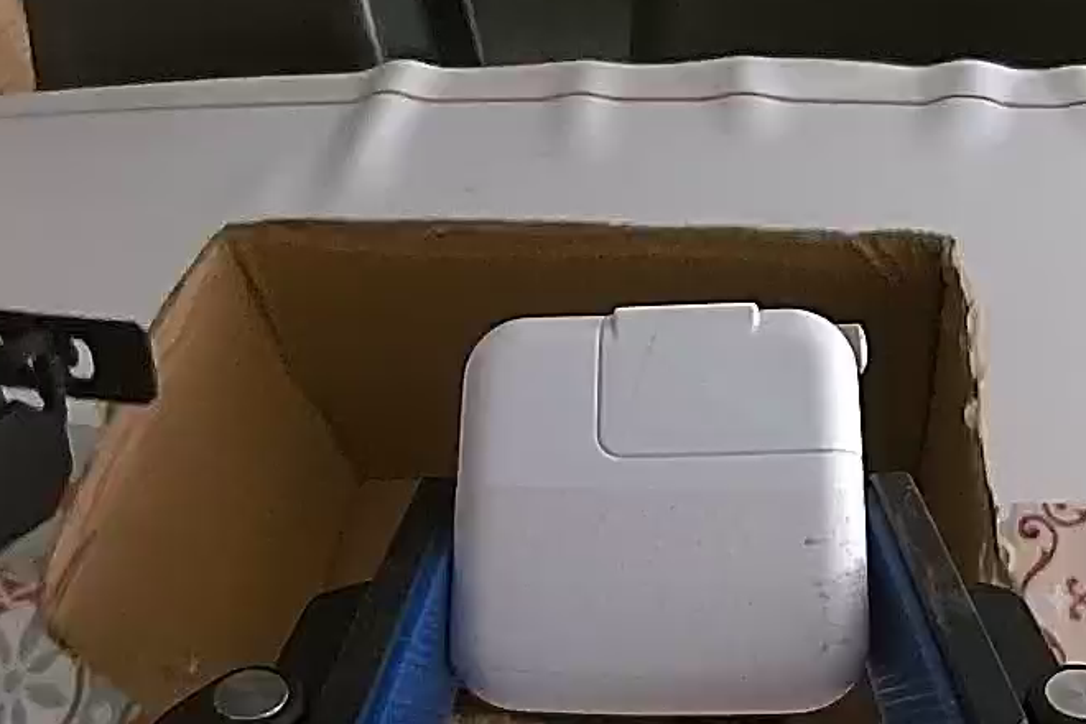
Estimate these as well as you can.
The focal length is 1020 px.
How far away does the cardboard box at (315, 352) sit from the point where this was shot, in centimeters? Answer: The depth of the cardboard box at (315, 352) is 35 cm.
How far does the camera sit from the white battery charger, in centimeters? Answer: The white battery charger has a depth from the camera of 10 cm.
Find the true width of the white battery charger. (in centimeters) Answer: The white battery charger is roughly 4 cm across.
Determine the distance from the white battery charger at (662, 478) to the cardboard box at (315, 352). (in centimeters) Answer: The real-world distance between the white battery charger at (662, 478) and the cardboard box at (315, 352) is approximately 27 cm.
